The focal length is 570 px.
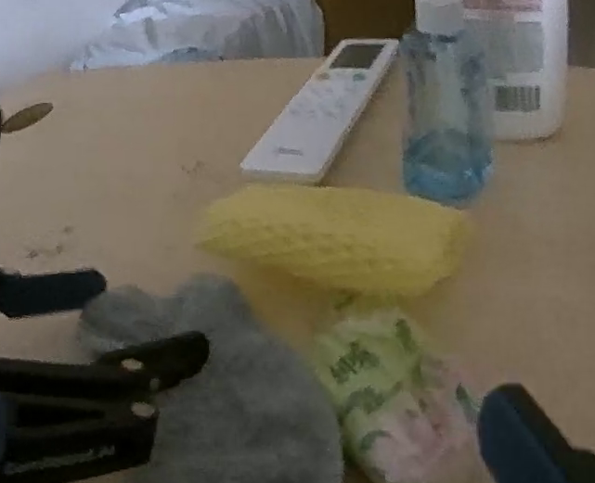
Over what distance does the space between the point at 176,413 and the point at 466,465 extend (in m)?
0.108

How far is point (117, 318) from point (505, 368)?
16.4 cm

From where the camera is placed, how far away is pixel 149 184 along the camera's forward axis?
35.1 centimetres

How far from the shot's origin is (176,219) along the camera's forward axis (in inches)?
12.48

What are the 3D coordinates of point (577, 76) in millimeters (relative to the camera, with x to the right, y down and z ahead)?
(206, -116, 365)

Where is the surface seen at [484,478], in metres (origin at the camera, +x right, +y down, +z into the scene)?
(0.064, 0.079, 0.173)

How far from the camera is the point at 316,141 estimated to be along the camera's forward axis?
0.320 meters

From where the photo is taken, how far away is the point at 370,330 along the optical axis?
0.656 feet

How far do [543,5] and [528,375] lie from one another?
18.5 centimetres

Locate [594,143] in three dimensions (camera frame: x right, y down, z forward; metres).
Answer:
(0.179, -0.056, 0.304)

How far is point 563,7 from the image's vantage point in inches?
10.40

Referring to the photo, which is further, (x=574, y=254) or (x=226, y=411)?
(x=574, y=254)

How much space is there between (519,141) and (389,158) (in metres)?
0.080

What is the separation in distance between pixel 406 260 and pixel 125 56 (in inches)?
50.11

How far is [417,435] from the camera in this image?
0.550ft

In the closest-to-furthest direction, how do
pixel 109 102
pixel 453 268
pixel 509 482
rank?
pixel 509 482 → pixel 453 268 → pixel 109 102

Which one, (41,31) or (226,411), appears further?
(41,31)

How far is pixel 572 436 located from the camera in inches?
6.95

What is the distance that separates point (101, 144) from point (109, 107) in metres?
0.070

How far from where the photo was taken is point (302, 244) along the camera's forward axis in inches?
9.08

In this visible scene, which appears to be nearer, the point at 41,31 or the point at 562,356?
the point at 562,356

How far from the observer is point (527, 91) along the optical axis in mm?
291

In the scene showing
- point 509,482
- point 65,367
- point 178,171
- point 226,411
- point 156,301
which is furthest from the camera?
point 178,171
